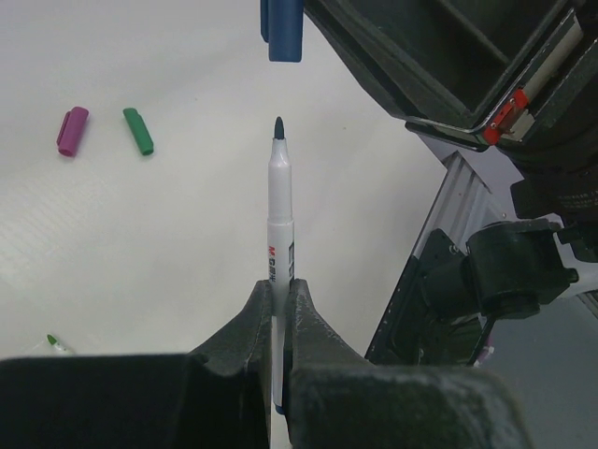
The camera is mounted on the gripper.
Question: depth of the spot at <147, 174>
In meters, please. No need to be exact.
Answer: 0.30 meters

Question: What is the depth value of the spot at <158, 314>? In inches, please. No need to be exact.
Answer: 11 inches

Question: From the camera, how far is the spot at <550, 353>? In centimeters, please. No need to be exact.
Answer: 56 centimeters

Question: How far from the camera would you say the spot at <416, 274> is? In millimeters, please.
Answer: 440 millimeters

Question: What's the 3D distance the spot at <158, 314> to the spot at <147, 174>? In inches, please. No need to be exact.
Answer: 5 inches

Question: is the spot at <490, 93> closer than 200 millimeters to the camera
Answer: yes

